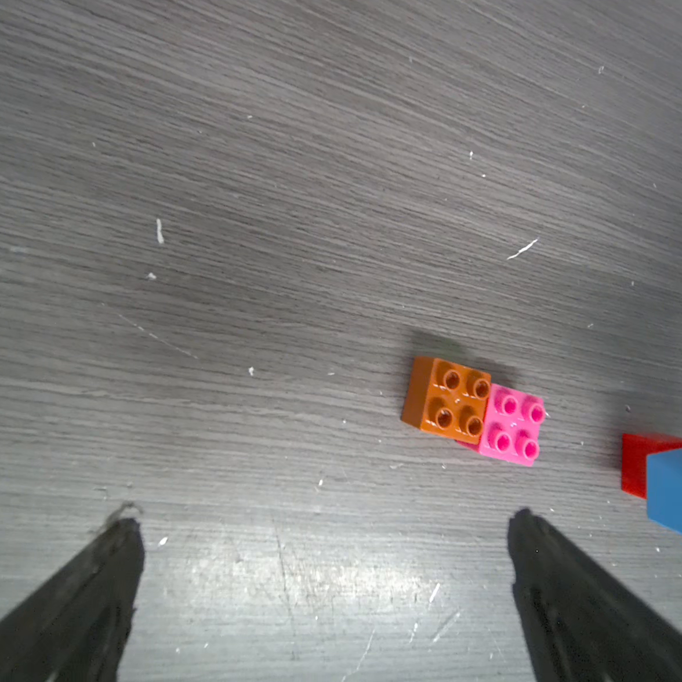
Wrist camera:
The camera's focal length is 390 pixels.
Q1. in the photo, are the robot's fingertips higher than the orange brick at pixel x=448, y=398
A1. no

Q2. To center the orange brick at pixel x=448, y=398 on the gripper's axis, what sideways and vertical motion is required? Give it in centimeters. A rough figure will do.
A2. 6 cm right / 2 cm down

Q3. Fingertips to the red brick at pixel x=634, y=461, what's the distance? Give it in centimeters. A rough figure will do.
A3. 22 cm

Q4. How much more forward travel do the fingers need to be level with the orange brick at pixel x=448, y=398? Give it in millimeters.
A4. 80 mm

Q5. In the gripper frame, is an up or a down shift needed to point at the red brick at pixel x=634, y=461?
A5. down

